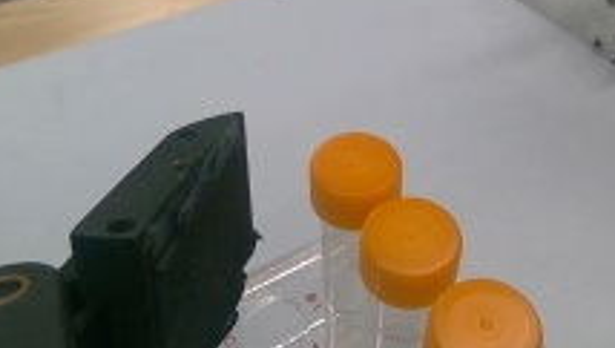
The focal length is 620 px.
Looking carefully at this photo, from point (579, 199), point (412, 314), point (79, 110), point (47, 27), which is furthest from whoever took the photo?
point (47, 27)

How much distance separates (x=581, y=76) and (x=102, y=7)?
1.035 ft

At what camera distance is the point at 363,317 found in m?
0.161

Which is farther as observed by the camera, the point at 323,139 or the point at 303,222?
the point at 323,139

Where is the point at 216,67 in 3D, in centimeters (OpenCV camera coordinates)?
(-4.9, -6.0, 35.5)

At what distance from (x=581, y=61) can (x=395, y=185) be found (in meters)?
0.266

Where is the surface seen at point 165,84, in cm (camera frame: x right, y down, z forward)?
(-7.5, -4.9, 34.7)

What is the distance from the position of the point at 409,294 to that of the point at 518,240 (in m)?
0.162

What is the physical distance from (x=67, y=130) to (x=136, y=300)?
277 millimetres

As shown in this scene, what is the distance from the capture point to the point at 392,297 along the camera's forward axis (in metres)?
0.124

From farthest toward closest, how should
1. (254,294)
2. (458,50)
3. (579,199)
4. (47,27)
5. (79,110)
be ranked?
(47,27), (458,50), (79,110), (579,199), (254,294)

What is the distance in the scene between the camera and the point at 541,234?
0.877 feet

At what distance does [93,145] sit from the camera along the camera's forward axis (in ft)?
1.042

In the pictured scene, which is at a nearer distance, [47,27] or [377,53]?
[377,53]

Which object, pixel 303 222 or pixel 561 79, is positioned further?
pixel 561 79

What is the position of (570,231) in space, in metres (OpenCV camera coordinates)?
(0.118, 0.026, 0.268)

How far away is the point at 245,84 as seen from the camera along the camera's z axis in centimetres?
34.4

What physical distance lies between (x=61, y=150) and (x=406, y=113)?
0.170m

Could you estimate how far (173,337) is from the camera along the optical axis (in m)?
0.074

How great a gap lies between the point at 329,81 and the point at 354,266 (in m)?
0.208

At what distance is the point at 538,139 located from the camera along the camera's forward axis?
30.7 centimetres

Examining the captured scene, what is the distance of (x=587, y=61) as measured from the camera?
348mm

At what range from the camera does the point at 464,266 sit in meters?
0.259
